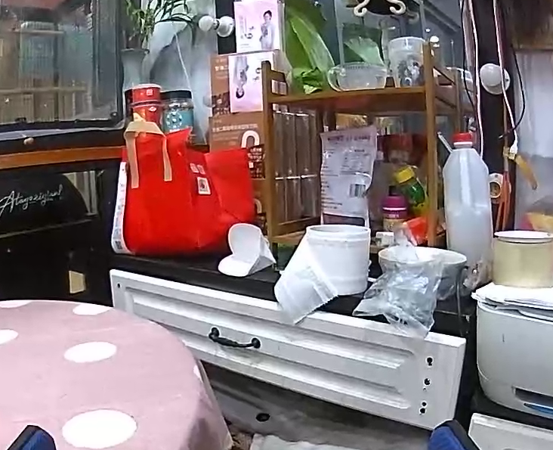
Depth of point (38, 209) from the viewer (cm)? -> around 145.4cm
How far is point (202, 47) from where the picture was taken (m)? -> around 1.344m
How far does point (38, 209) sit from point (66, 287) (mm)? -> around 318mm
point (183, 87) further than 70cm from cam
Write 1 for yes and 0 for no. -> 1
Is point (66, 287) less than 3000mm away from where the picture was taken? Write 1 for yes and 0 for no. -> 1
